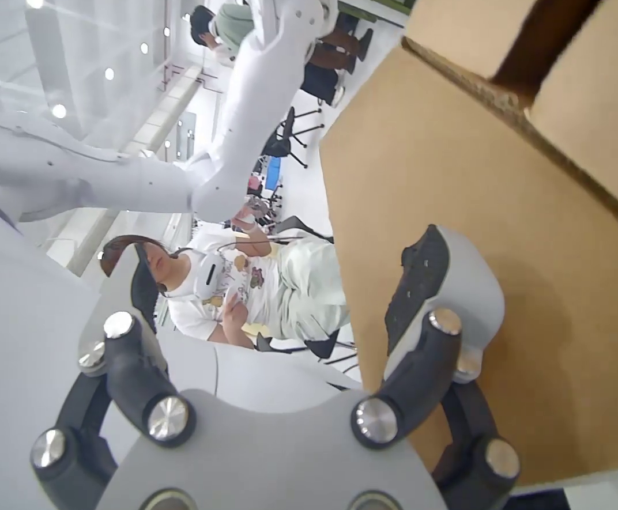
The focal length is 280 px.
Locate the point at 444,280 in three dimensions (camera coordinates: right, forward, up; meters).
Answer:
(0.039, 0.083, -0.008)

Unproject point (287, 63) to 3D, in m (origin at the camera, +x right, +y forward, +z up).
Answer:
(-0.027, 0.309, 0.234)

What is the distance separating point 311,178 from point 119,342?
313.0 centimetres

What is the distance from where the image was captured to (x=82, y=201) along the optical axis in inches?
14.15

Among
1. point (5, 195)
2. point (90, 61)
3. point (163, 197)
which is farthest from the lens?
point (90, 61)

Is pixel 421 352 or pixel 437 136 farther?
pixel 437 136

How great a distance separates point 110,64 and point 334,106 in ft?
15.027

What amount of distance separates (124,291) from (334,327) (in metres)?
0.899

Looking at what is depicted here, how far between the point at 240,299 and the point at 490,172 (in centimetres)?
96.7

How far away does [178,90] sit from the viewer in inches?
217.30

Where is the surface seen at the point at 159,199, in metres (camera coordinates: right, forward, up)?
(-0.240, 0.410, 0.087)

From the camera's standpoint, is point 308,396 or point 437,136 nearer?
point 437,136

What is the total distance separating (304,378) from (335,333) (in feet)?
2.200

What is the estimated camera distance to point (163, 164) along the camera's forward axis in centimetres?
40.9

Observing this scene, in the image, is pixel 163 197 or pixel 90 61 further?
pixel 90 61

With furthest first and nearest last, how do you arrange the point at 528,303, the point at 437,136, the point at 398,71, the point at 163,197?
the point at 163,197 > the point at 398,71 > the point at 437,136 > the point at 528,303

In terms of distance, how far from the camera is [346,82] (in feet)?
8.071

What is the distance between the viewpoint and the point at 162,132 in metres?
5.518

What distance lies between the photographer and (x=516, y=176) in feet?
0.372

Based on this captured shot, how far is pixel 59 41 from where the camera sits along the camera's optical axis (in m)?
3.169

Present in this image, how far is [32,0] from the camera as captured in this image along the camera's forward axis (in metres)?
2.561

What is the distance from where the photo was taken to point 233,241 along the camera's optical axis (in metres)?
0.992

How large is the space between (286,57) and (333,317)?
2.533 ft
